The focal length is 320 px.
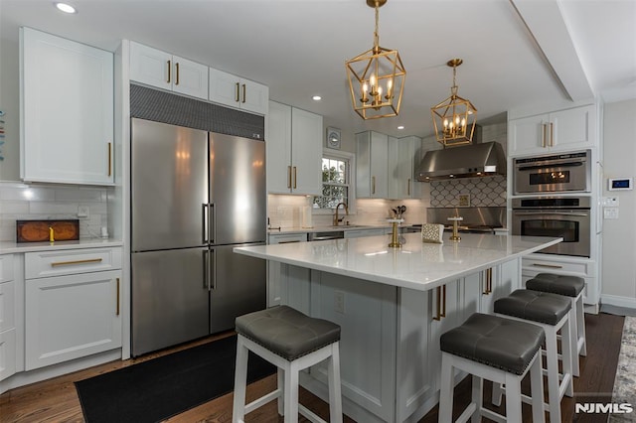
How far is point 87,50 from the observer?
2.53 m

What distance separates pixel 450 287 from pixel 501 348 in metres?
0.62

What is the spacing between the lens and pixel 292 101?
385cm

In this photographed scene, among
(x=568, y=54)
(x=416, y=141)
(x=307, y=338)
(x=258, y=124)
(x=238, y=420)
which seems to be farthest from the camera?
(x=416, y=141)

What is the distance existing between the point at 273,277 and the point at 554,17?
3.05m

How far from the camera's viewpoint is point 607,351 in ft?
8.55

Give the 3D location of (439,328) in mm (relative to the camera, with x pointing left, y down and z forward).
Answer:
(-682, 654, 1814)

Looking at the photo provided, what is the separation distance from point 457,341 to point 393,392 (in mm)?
448

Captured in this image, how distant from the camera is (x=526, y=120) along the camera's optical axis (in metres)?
3.96

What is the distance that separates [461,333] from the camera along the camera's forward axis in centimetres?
138

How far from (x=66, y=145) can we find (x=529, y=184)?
470 cm

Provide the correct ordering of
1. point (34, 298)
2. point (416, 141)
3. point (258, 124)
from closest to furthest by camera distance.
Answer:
point (34, 298) < point (258, 124) < point (416, 141)

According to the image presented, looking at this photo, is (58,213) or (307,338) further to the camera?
(58,213)

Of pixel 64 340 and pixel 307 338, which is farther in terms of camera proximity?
pixel 64 340

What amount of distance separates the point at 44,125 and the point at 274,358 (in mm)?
2420

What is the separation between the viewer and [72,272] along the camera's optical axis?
2270mm

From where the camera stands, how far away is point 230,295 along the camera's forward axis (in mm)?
2990

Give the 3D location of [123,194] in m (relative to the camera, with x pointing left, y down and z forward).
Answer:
(1.46, -0.13, 2.44)

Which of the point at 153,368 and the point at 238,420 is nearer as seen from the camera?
the point at 238,420

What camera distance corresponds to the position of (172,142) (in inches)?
104

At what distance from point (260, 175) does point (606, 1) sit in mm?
2825

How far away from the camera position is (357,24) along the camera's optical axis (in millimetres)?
2240

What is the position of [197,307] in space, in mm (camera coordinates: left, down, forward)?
(1039, 825, 2785)
